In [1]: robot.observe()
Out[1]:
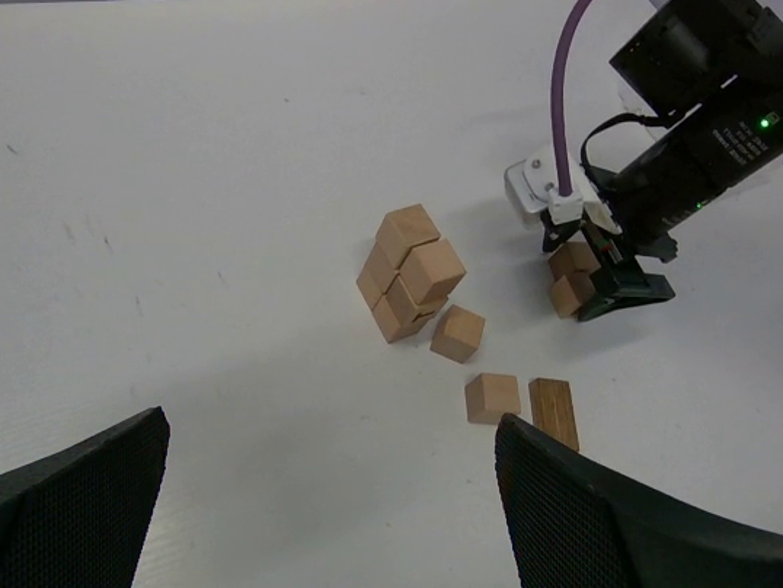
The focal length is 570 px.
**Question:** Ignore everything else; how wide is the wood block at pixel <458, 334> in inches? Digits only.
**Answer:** 1.4

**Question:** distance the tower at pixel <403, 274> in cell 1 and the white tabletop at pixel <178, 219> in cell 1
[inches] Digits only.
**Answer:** 7.4

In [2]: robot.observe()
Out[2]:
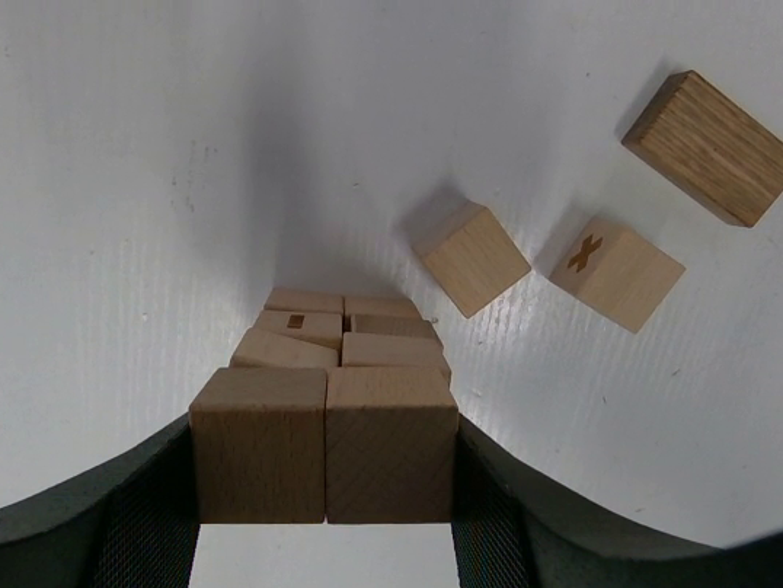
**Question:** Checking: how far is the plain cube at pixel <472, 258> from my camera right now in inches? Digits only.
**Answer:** 8.0

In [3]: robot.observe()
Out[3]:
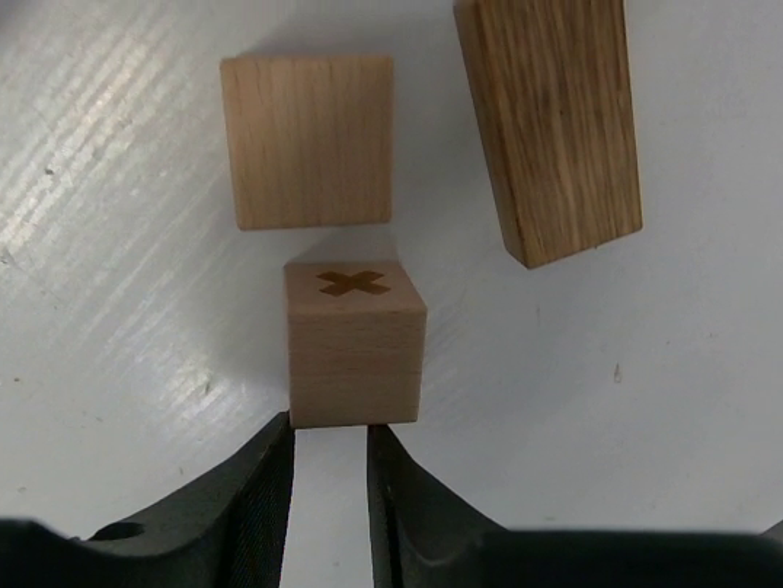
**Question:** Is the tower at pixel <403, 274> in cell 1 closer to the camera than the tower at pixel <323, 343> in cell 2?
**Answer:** no

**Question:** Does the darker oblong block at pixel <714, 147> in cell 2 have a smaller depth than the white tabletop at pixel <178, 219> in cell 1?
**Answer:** yes

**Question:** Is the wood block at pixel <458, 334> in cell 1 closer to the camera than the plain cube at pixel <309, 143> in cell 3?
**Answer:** no

